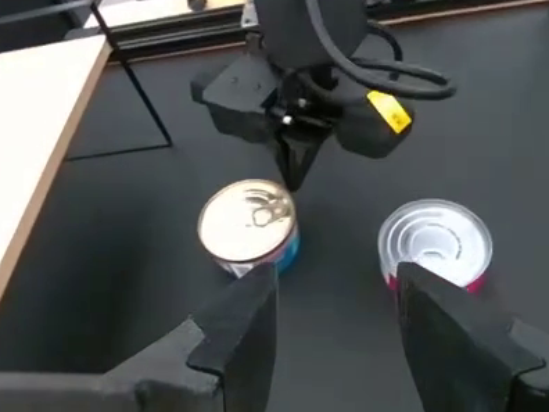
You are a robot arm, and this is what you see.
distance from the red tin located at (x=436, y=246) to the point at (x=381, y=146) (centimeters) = 10.0
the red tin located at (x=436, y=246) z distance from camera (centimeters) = 35.7
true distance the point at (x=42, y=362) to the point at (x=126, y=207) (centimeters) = 18.0
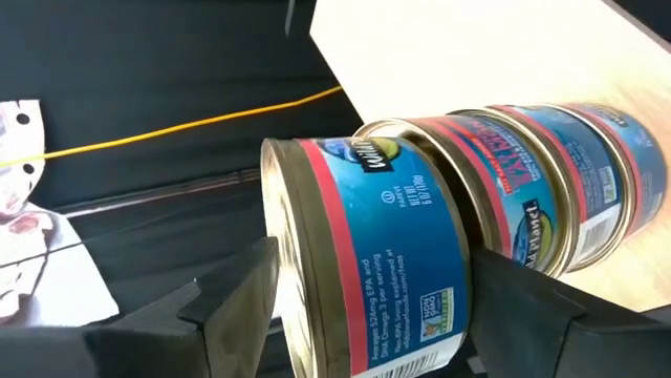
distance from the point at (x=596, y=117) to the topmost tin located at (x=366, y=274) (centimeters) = 14.2
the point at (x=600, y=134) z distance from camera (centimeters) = 14.3
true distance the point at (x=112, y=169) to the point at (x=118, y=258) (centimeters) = 42.3
